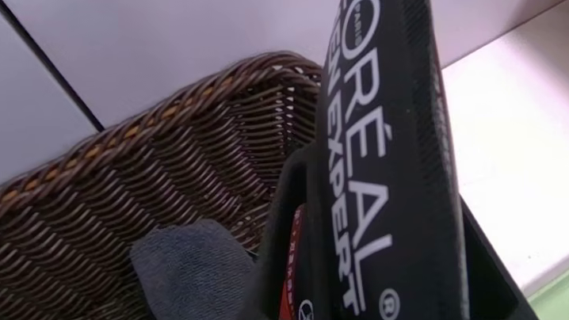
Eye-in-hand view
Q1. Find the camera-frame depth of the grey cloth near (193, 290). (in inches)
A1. 9.6 in.

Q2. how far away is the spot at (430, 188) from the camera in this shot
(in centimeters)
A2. Roughly 6.5 cm.

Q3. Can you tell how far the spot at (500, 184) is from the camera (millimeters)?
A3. 333 mm.

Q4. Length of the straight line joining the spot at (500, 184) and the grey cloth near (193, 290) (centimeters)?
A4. 21.3 cm or so.

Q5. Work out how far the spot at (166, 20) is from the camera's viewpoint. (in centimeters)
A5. Around 23.6 cm.

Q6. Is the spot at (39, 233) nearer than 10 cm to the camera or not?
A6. No

